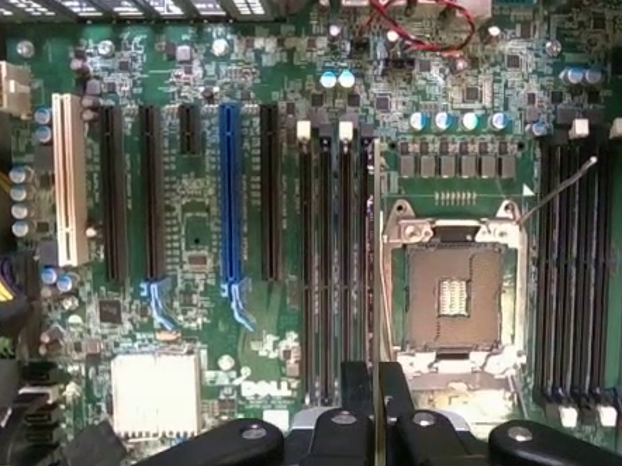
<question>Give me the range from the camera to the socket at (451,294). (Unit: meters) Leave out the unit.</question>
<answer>0.291</answer>
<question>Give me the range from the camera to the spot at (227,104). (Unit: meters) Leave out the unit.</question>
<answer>0.277</answer>
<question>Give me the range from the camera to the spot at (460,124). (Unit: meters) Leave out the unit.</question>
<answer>0.282</answer>
